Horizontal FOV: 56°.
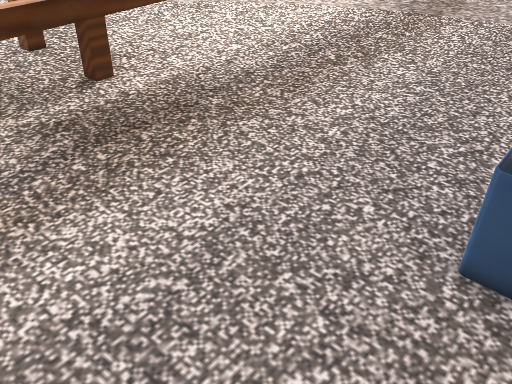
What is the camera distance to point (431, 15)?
1.996 m

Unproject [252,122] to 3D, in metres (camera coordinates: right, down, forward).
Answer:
(-0.009, -0.171, 1.184)

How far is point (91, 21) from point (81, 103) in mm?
225

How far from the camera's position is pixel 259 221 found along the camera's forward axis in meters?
0.871

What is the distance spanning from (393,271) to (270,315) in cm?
22.1

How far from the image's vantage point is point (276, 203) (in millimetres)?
916

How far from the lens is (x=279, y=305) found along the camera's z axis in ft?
2.334

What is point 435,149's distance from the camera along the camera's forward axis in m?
1.095

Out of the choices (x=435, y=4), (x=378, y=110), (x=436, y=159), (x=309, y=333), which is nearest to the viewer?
(x=309, y=333)

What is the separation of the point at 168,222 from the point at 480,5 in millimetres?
1942

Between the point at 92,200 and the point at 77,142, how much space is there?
0.236 meters

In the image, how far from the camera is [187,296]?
2.368 feet

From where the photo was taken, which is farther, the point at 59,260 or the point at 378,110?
the point at 378,110

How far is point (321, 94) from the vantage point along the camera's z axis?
52.29 inches

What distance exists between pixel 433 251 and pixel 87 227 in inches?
23.59

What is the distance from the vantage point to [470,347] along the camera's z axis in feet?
2.159

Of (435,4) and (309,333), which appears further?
(435,4)

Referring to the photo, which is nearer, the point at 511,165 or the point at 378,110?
the point at 511,165

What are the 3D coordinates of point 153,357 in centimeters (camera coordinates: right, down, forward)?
(-13.5, 21.8, 63.5)

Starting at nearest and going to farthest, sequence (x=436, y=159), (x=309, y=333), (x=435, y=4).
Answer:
(x=309, y=333) < (x=436, y=159) < (x=435, y=4)

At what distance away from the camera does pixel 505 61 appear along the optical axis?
1571 millimetres

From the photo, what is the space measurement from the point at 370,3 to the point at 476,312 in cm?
175.7

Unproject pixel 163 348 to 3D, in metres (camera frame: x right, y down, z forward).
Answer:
(-0.124, 0.210, 0.646)
